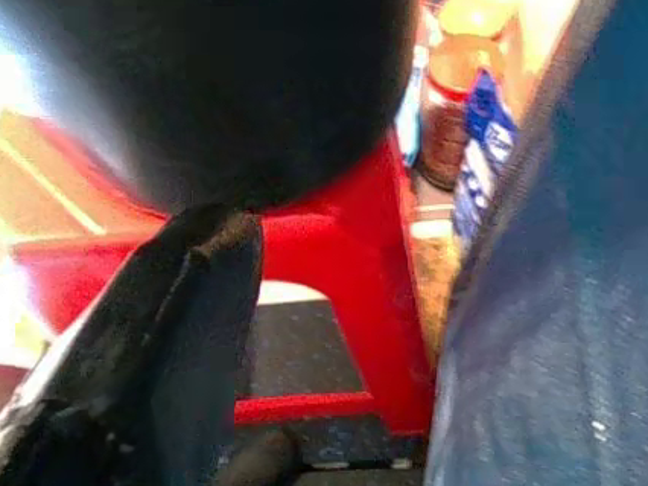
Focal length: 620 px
The red stool at <335, 265> lies at roughly 0.396 m from the camera.
The bottle at <452, 98> lies at roughly 0.807 m from the camera.
Pixel <326, 166> lies at roughly 0.345 m from the camera.
Pixel <149, 256> lies at roughly 0.075 m from the camera.
